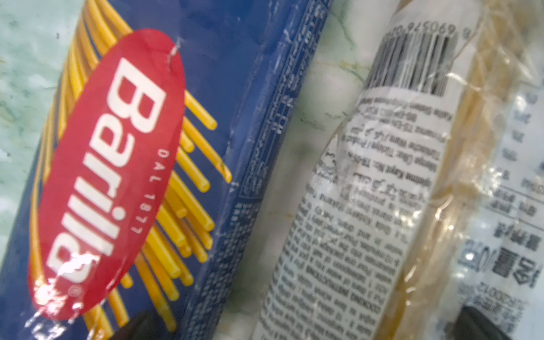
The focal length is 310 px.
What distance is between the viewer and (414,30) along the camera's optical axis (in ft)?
0.293

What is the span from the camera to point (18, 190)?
0.146 meters

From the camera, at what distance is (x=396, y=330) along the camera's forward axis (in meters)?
0.087

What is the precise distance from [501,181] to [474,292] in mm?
30

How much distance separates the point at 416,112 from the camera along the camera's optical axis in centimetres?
8.6

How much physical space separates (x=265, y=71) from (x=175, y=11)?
0.102 feet

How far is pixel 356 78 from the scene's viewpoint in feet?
0.392

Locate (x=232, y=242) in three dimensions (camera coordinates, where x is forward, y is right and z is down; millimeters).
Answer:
(102, -12, 22)

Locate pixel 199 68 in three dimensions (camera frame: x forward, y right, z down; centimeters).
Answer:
(9.1, -2.1, -2.8)

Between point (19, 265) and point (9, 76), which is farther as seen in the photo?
point (9, 76)

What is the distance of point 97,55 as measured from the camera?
94mm

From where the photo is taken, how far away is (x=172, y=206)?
94 mm

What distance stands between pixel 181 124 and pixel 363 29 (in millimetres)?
79

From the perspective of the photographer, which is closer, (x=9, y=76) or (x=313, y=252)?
(x=313, y=252)

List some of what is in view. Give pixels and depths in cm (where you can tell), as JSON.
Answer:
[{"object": "dark blue Barilla package", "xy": [145, 146], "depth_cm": 9.2}, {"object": "clear navy-and-white-label package", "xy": [412, 169]}]

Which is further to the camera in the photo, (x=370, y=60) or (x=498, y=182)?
(x=370, y=60)

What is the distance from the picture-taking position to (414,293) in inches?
3.39

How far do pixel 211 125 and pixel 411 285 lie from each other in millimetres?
72
